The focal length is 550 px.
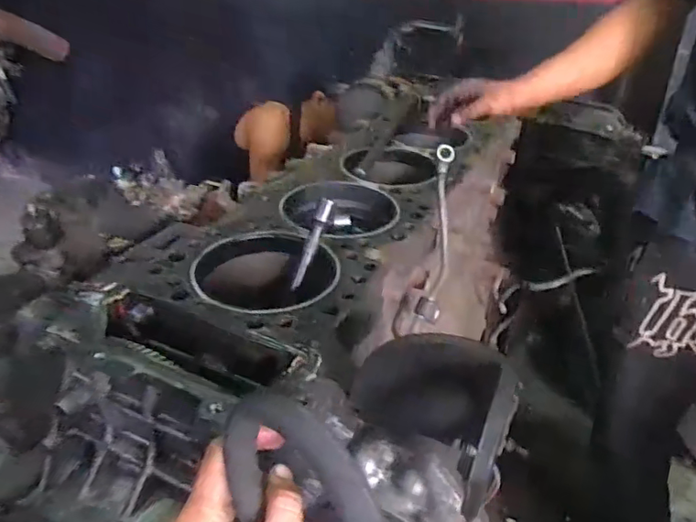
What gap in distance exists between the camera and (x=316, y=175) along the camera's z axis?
78.7 cm

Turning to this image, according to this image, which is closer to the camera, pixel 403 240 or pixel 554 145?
pixel 403 240

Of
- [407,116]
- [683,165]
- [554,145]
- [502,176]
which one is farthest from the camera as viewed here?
[554,145]

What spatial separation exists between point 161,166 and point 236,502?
57.7 cm

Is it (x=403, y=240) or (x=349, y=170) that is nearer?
(x=403, y=240)

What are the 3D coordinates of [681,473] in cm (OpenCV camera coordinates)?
(79.4, 50.7, 128.8)

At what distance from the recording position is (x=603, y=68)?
0.812m

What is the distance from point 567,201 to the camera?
123.3cm

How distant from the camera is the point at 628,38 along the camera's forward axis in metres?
0.810

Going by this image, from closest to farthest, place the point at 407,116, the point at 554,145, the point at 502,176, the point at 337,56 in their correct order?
1. the point at 407,116
2. the point at 502,176
3. the point at 554,145
4. the point at 337,56

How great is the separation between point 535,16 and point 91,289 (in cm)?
162.3

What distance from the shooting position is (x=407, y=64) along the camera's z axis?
1.426 m

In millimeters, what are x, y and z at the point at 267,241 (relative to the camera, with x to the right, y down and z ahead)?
(-93, -23, 646)

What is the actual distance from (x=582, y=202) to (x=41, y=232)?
1.059 metres

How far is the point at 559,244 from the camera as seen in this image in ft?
3.995

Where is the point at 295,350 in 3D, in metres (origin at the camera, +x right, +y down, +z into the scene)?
(-0.044, 0.075, 0.465)

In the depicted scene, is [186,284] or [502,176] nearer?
[186,284]

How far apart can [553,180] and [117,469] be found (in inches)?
41.78

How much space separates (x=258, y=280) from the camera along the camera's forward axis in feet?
2.121

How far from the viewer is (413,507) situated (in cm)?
40.1

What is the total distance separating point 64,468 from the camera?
1.674ft

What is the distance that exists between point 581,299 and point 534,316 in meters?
0.386

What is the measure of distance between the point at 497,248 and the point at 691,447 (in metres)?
0.671
